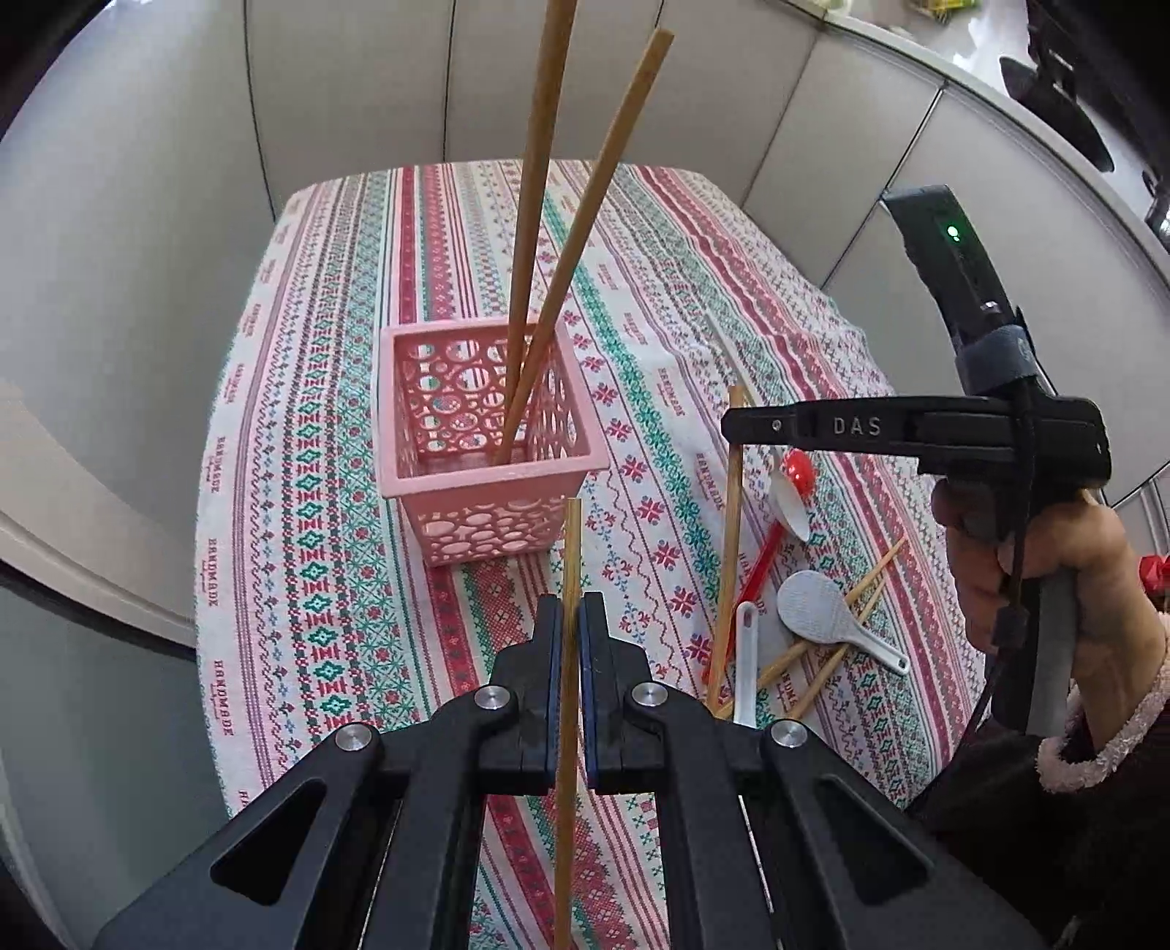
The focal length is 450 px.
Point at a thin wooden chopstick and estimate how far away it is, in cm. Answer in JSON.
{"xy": [558, 275], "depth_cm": 16.1}
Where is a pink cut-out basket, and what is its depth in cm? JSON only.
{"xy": [440, 374], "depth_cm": 19.3}
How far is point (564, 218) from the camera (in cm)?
41.0
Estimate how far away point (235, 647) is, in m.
0.183
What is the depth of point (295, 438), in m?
0.243
